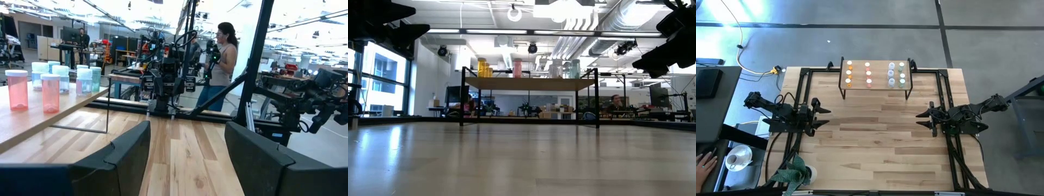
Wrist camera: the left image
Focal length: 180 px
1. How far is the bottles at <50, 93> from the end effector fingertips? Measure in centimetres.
27.7
